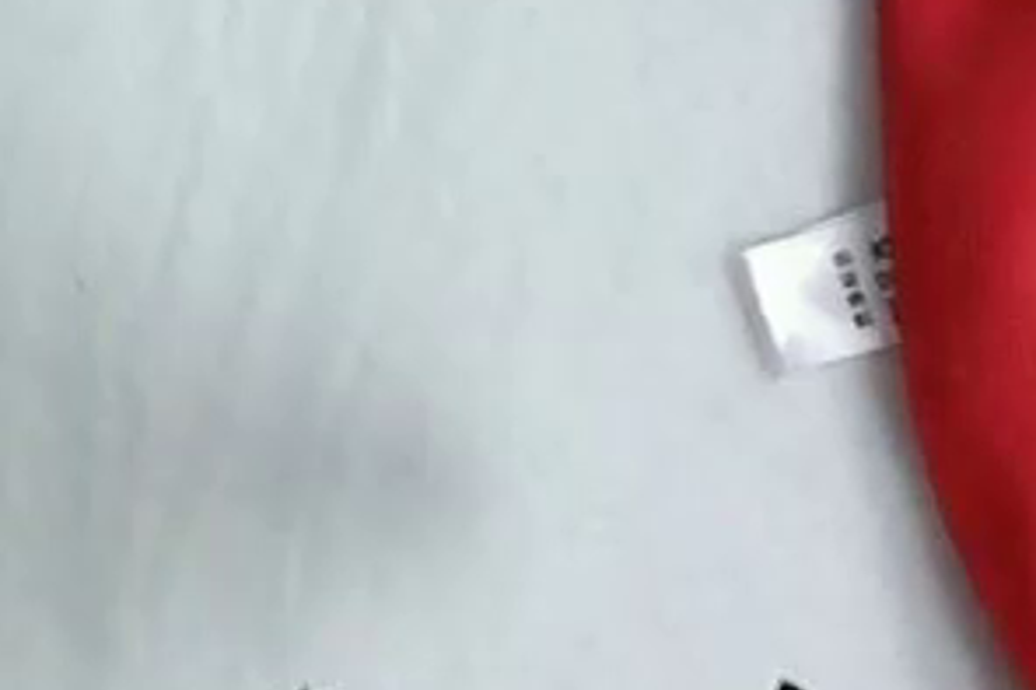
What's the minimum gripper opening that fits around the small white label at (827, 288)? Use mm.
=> 17 mm
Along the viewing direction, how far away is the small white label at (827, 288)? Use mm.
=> 178 mm
